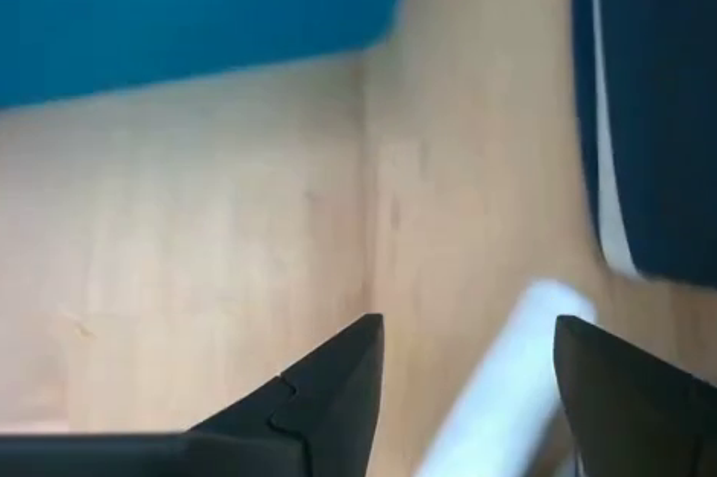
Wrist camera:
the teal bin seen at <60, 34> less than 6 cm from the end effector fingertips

No

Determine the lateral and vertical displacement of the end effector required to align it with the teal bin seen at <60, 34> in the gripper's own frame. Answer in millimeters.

Left by 108 mm, then up by 63 mm

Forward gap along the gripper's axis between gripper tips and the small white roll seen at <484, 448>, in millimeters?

Approximately 34 mm

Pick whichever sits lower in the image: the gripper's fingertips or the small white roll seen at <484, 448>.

The small white roll seen at <484, 448>

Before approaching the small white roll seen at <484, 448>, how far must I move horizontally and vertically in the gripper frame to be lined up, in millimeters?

Right by 7 mm, then down by 65 mm

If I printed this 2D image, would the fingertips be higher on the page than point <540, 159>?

No

